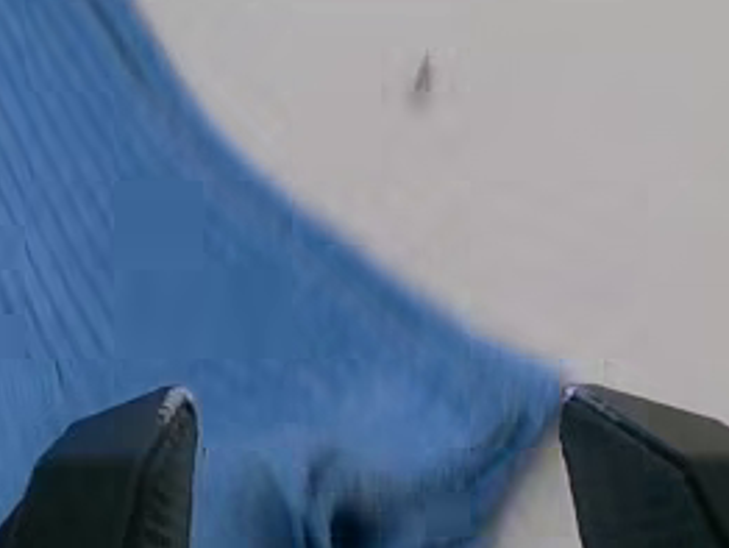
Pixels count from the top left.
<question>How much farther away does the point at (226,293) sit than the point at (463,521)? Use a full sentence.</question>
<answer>Along the optical axis, the point at (226,293) is offset behind the point at (463,521) by 2.7 cm.</answer>
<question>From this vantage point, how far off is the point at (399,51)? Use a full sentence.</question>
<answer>Measured from the camera, the point at (399,51) is 18.6 cm away.</answer>
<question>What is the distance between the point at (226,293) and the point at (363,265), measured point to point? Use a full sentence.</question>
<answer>The real-world distance between the point at (226,293) and the point at (363,265) is approximately 2.1 cm.</answer>
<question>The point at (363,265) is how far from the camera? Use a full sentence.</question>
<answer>The photo places the point at (363,265) at a depth of 15.9 cm.</answer>
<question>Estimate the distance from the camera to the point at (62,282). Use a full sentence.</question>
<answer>The point at (62,282) appears at a camera distance of 16.7 cm.</answer>
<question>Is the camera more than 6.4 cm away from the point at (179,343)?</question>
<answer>Yep.</answer>
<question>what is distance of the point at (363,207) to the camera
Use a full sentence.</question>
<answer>The estimated depth of the point at (363,207) from the camera is 17.1 cm.</answer>
